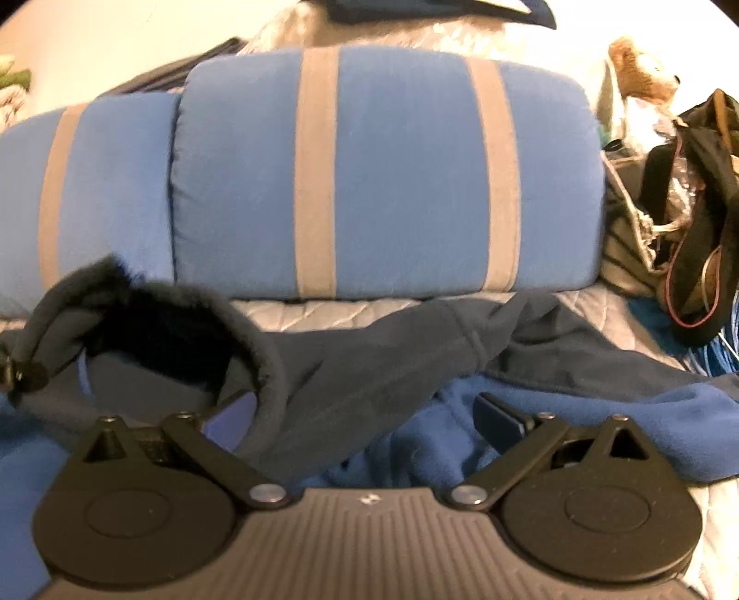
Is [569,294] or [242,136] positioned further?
[569,294]

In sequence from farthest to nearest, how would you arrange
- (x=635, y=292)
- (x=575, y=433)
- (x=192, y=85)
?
(x=635, y=292) → (x=192, y=85) → (x=575, y=433)

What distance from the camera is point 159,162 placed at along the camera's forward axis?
1.114 ft

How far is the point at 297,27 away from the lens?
37.6 centimetres

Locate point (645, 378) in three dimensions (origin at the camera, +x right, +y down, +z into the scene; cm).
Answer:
(24.1, 5.4, 22.6)

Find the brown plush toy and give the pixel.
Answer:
(640, 69)

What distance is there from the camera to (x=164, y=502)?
49mm

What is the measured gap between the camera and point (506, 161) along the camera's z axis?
1.141 feet

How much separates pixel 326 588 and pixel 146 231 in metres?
0.423

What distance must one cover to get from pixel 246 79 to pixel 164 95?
0.143 meters

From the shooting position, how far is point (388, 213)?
13.84 inches

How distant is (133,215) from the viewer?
12.98 inches

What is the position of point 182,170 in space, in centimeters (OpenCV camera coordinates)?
(-21.8, -17.1, 33.3)

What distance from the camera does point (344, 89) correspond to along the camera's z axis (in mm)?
324

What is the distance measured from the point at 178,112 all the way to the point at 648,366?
0.581 metres

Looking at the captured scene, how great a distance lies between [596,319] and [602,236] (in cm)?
13.4

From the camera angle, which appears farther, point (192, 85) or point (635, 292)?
point (635, 292)

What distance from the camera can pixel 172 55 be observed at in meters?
0.493
